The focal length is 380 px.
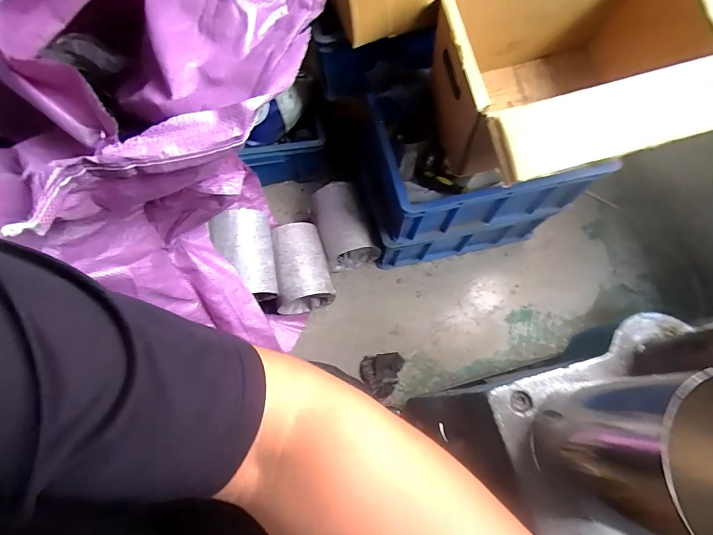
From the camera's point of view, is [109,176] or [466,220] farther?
[466,220]

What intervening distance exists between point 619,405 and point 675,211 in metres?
0.823

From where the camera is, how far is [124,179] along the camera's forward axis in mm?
401

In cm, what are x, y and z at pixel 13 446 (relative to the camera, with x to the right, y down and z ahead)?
(-13.2, 6.9, 14.7)

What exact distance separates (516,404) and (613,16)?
0.607m

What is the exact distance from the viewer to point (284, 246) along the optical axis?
2.548ft

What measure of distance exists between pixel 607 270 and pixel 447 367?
45.9 centimetres

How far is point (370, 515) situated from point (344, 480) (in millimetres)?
22

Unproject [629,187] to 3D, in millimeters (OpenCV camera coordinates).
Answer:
(671, -197, 938)

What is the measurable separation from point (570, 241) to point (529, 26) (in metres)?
0.512

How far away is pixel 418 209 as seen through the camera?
0.636 m

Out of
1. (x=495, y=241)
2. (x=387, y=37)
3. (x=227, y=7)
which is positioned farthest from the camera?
(x=495, y=241)

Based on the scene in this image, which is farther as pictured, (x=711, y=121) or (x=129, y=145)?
(x=711, y=121)

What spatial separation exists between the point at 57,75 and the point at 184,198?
18.3 centimetres

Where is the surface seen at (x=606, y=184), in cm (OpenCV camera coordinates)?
(62.5, -20.7, 95.5)

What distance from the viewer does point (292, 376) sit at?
8.85 inches

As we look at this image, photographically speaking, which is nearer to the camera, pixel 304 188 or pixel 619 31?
pixel 619 31

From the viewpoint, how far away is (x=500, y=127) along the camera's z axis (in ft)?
1.571

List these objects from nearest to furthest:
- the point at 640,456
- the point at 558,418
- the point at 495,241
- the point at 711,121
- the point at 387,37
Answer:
1. the point at 640,456
2. the point at 558,418
3. the point at 711,121
4. the point at 387,37
5. the point at 495,241

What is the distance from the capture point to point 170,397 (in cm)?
17.8

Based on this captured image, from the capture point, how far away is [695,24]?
0.485 m

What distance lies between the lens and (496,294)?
885 mm

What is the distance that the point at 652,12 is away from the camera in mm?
533
